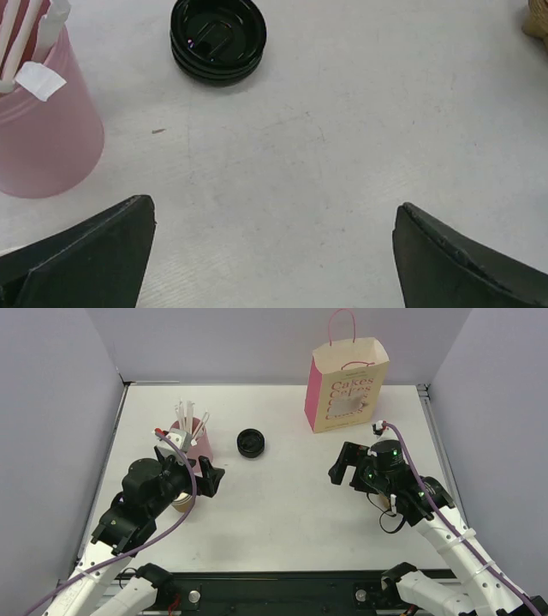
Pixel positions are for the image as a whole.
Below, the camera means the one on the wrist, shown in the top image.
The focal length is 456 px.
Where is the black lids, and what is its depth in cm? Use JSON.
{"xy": [219, 35], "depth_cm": 43.9}
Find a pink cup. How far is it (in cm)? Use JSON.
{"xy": [29, 136], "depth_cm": 28.4}
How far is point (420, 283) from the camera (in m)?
0.118
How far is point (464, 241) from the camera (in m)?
0.105
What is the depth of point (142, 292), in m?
0.363
